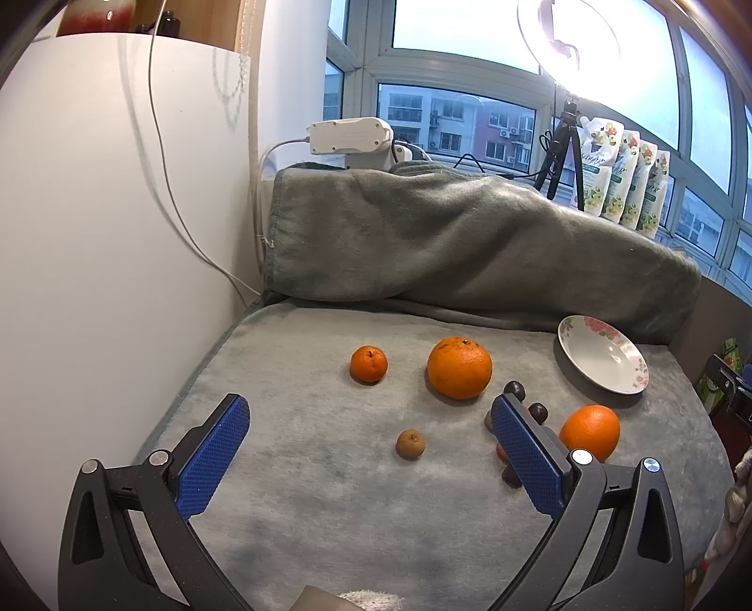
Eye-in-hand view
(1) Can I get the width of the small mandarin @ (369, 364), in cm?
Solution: 4.2
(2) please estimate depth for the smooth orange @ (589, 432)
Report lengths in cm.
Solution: 19.8
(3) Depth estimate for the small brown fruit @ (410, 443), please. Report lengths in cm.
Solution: 23.5
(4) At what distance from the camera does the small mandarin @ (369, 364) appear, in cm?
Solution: 31.0
